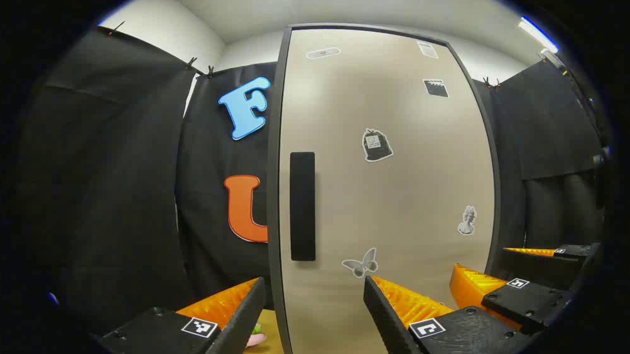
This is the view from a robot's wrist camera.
Prompt: Can you see the cabinet door? Return a boolean.
Response: True

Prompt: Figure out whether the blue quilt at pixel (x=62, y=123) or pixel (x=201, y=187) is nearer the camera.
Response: No blue quilt visible.

